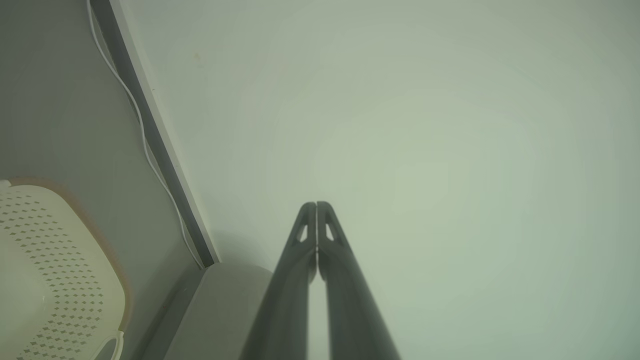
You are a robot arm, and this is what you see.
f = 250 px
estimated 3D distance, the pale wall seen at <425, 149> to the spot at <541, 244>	570 mm
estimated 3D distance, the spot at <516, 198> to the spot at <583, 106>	293 mm
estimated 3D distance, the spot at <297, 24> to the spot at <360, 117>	255 mm
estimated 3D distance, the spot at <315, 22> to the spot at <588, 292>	1384 mm
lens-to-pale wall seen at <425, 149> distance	670 mm
